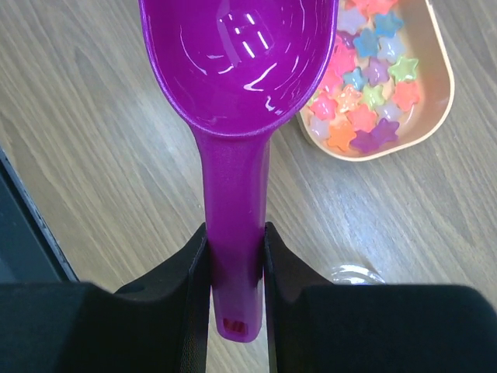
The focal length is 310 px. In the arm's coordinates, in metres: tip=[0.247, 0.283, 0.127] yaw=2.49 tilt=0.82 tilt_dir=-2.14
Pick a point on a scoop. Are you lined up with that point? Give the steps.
Scoop: pixel (238, 64)
Where the gripper would land, going straight down: (238, 228)
Offset right in the picture: about 0.007 m
Offset up in the picture: about 0.065 m
Picture right, in the arm's axes = (cos(yaw), sin(yaw)) = (cos(2.49), sin(2.49)) = (-0.795, 0.606)
Picture up, in the arm's axes = (-sin(yaw), cos(yaw)) = (-0.606, -0.795)
Move = offset right * picture right + offset up * picture up = 0.007 * (-0.795, 0.606) + 0.065 * (-0.606, -0.795) = (-0.045, -0.047) m
New position = tip + move = (0.247, 0.283) + (-0.045, -0.047) = (0.202, 0.236) m
Distance to move = sqrt((-0.045)^2 + (-0.047)^2) = 0.065 m
Lined up (within 0.02 m)? 0.065 >= 0.02, so no
